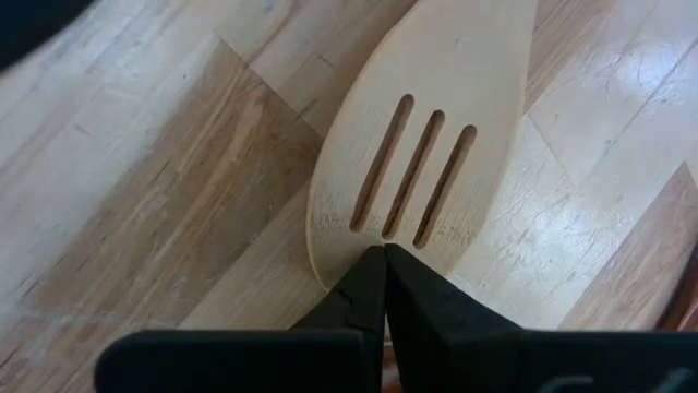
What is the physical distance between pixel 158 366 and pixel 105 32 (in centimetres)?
7.2

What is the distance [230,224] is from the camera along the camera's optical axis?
9.1cm

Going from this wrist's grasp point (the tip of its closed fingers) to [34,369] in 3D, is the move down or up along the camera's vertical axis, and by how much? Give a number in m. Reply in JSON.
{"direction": "down", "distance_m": 0.021}

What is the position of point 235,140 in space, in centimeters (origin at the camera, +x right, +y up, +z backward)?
(-2.9, 1.5, -8.6)

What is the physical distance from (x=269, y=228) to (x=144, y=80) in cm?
4.5

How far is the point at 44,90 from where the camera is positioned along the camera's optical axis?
7.2cm

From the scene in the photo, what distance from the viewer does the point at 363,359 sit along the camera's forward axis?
35mm

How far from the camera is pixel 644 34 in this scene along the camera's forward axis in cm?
12.5

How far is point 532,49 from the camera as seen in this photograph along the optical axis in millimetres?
110

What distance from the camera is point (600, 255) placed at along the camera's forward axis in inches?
5.69

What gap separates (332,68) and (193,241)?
5.6 cm

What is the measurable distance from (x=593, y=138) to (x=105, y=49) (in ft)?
0.495

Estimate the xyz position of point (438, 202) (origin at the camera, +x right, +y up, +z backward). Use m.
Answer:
(0.027, -0.001, -0.110)

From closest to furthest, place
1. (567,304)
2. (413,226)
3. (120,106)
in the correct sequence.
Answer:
(120,106), (413,226), (567,304)

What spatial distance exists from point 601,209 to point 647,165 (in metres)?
0.028

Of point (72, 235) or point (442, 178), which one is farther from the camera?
point (442, 178)

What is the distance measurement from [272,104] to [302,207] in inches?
1.11

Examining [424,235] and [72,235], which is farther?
[424,235]

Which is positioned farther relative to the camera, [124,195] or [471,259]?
[471,259]

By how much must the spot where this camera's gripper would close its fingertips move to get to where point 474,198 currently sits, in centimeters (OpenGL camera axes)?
(2.9, 2.0, -0.3)

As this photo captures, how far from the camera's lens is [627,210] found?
0.144 m

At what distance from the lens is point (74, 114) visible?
74mm

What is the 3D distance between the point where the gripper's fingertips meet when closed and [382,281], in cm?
3.0

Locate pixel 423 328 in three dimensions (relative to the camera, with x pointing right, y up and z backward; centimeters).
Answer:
(1.3, -2.4, -6.5)

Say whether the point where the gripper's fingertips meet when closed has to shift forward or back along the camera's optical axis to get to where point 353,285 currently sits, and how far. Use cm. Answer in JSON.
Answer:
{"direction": "back", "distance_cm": 3.4}

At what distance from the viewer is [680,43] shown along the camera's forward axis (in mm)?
132

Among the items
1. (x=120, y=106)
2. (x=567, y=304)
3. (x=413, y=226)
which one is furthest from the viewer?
(x=567, y=304)
